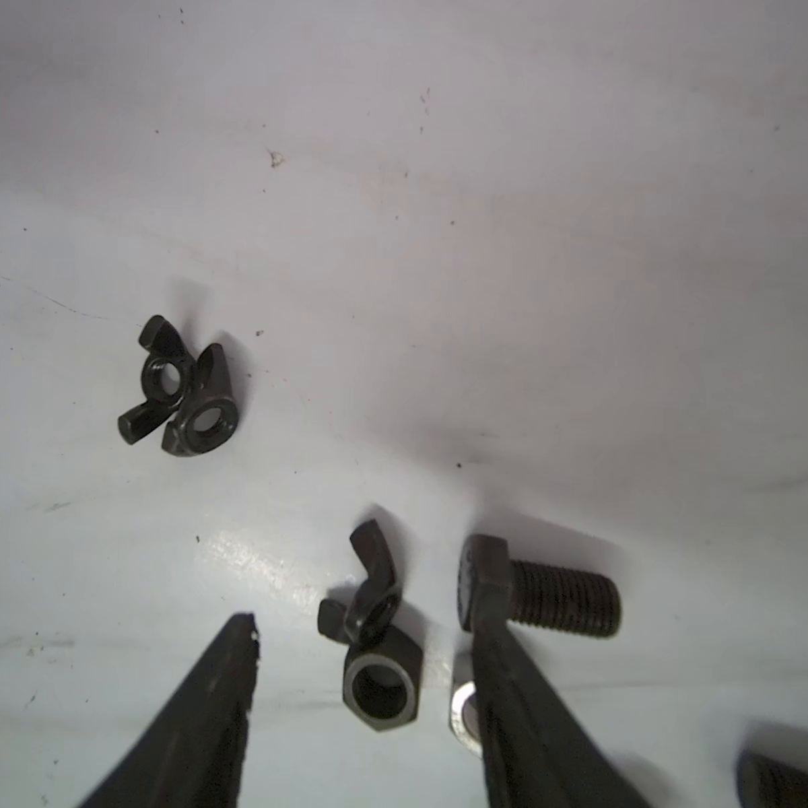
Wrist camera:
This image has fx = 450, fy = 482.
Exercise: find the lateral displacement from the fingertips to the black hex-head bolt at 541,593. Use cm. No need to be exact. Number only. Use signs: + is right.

5

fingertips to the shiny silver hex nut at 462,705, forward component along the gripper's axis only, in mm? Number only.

19

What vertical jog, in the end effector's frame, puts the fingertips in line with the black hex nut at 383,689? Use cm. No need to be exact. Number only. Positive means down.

6

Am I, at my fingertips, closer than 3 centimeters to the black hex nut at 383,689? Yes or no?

no

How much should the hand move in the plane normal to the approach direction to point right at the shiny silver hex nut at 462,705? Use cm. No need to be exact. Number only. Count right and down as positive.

(3, 5)

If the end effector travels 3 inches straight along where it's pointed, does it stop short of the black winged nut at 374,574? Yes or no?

no

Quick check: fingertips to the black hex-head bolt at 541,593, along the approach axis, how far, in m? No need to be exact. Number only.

0.02

